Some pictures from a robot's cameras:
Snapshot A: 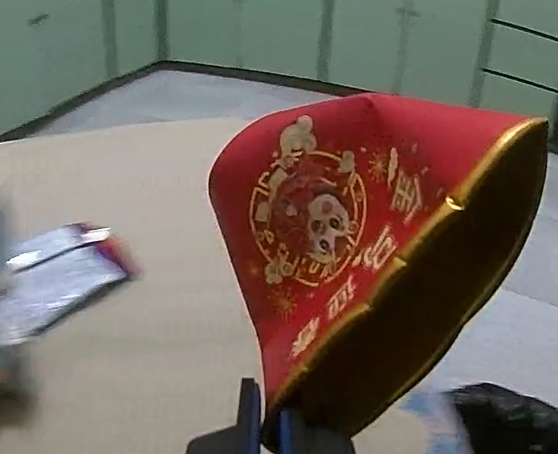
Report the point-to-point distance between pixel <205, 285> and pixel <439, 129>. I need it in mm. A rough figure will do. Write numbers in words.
two hundred seventy-seven millimetres
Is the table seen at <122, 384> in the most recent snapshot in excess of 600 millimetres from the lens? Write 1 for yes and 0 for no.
0
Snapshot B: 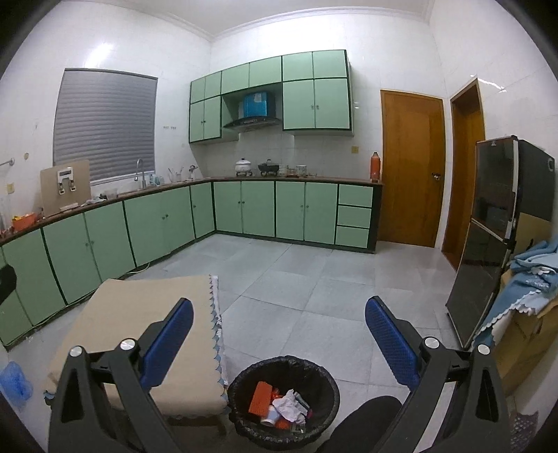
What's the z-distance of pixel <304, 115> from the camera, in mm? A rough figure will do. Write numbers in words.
two thousand one hundred ninety-six millimetres
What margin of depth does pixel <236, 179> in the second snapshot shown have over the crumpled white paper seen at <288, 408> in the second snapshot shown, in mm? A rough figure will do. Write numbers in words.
two thousand ninety-five millimetres
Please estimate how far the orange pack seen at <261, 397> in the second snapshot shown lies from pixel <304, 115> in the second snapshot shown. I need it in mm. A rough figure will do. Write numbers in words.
two thousand five hundred seventy-six millimetres
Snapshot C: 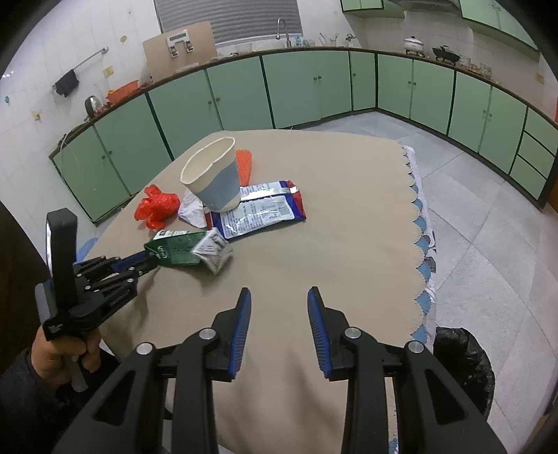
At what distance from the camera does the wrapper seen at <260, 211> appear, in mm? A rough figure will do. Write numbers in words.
two hundred seventy-nine millimetres
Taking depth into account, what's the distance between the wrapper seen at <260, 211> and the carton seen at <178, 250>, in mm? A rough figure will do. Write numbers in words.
one hundred sixteen millimetres
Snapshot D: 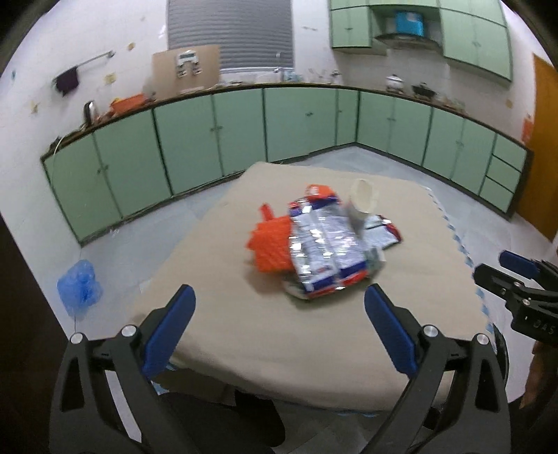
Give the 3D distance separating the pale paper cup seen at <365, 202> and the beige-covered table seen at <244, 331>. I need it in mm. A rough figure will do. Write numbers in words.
two hundred forty-two millimetres
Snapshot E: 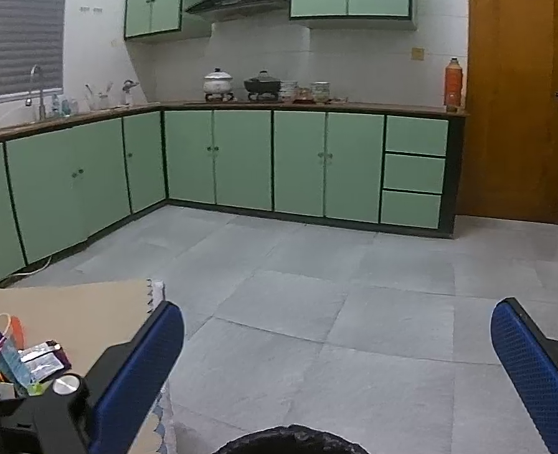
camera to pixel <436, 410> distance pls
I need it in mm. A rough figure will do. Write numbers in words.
one thousand fifty-one millimetres
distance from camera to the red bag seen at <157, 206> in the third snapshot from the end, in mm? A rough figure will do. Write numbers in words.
three hundred five millimetres
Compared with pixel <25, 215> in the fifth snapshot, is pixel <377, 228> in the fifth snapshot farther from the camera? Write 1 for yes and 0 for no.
1
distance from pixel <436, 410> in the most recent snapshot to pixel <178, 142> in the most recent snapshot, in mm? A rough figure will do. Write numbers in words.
two thousand five hundred ten millimetres
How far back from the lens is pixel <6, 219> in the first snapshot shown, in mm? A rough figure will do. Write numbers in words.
two hundred ninety-one millimetres
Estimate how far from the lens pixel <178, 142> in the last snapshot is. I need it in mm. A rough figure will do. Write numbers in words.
two thousand eight hundred thirty-two millimetres
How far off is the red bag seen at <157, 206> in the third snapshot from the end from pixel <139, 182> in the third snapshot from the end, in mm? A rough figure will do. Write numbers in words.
one thousand four hundred sixty-three millimetres
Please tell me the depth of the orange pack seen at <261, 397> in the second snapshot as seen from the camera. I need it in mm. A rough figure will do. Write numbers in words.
five hundred eighty-five millimetres
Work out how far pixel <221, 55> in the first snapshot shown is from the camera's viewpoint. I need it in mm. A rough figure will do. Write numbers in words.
two thousand five hundred thirty-two millimetres
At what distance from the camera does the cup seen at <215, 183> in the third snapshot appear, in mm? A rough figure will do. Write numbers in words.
two hundred twenty-eight millimetres
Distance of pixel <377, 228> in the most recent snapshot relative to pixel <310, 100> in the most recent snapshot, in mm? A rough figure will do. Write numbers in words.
nine hundred sixty-three millimetres
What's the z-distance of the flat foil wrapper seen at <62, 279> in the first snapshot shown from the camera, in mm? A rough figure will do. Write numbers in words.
three hundred twenty-four millimetres
